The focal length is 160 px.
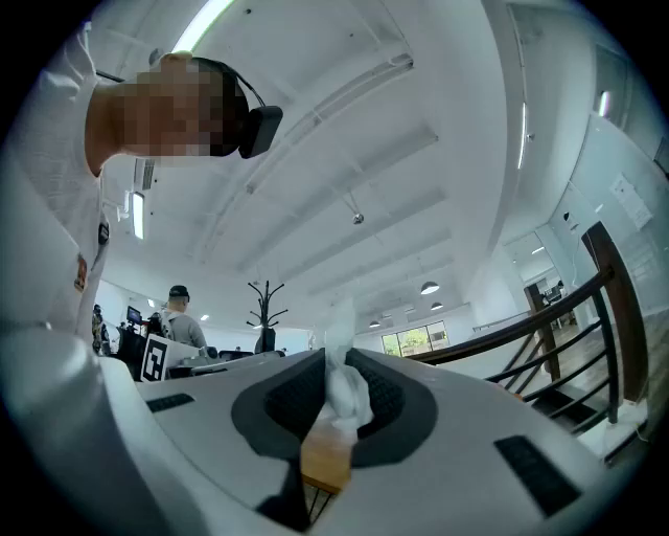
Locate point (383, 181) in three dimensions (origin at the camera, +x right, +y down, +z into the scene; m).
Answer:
(1.011, -1.919, 3.065)

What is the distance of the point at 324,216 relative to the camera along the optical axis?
147.38 inches

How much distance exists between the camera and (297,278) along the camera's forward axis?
6059 mm

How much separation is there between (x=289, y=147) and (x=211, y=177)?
158.4 centimetres

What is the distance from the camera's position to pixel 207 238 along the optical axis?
11.032 ft

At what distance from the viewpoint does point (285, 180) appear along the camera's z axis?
2827mm

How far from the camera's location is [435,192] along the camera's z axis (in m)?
3.31

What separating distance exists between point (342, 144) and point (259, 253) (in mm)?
3638

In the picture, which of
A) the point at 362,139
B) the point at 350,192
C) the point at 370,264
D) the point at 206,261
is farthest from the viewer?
the point at 370,264

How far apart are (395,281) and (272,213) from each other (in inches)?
219.58

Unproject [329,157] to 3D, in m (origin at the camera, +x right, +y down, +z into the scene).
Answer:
(-0.114, -2.074, 2.533)

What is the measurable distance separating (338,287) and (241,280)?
378.0cm

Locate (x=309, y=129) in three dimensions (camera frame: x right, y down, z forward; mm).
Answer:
(-407, -2211, 1969)

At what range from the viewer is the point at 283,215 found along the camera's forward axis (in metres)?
3.57

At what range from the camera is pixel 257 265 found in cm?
504.5

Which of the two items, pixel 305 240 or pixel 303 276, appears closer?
pixel 305 240

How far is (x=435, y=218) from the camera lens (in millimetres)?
3988

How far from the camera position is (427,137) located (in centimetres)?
214.0

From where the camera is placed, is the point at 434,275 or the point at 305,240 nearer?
the point at 305,240

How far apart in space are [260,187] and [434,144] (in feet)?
11.23

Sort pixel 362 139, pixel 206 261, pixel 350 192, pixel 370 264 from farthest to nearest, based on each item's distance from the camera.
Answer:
pixel 370 264
pixel 206 261
pixel 350 192
pixel 362 139

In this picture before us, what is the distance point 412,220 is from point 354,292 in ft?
14.28

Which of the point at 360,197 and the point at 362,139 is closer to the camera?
the point at 362,139
